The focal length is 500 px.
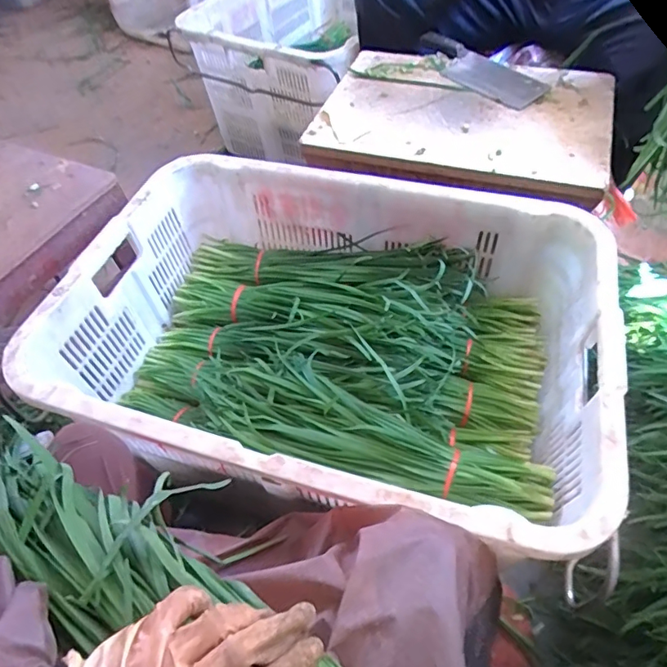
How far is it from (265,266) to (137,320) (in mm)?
228

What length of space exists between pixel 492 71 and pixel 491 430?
2.038 feet

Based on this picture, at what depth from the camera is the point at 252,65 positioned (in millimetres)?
1117

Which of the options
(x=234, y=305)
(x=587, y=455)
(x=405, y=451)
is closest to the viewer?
(x=587, y=455)

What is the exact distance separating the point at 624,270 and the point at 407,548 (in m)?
0.924

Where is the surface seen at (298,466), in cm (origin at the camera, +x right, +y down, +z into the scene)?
(-3.3, 12.7, 47.5)

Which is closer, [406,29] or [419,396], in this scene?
[419,396]

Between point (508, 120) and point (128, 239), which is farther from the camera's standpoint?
point (508, 120)

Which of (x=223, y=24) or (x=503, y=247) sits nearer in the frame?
(x=503, y=247)

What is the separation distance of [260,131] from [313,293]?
712 mm

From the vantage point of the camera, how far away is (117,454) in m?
0.458

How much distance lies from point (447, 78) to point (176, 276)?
59.7cm

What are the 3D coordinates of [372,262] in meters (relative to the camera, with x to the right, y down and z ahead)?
(0.063, -0.115, 0.806)

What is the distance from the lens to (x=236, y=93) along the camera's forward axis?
1218mm

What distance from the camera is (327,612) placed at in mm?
371

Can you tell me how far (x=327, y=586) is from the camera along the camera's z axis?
14.71 inches

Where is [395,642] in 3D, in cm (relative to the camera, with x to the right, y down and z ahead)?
(4.2, 21.3, 34.2)

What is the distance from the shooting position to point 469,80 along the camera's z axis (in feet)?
2.876

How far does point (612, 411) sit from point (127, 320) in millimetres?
644

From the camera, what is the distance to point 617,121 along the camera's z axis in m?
0.770

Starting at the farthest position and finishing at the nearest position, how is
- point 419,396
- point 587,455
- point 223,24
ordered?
point 223,24, point 419,396, point 587,455

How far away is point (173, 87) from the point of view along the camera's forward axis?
1530mm

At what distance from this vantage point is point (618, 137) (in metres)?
0.760
